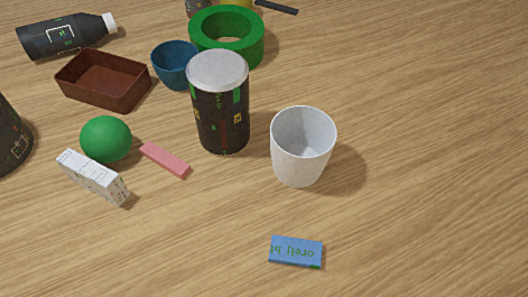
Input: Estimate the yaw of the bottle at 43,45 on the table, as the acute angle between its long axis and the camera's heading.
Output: 60 degrees
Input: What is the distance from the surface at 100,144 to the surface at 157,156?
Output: 6 cm
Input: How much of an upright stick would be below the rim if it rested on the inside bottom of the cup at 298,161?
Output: 7 cm
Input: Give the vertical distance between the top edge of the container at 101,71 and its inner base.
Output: 3 cm
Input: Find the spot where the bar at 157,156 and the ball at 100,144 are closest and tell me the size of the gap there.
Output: 1 cm
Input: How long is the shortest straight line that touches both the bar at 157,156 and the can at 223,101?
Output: 3 cm
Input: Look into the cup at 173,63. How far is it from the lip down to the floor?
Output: 4 cm
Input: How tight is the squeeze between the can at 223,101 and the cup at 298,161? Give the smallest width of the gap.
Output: 3 cm
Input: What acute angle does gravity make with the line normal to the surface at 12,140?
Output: 89 degrees
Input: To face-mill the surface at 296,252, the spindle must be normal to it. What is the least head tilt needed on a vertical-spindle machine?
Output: 0 degrees
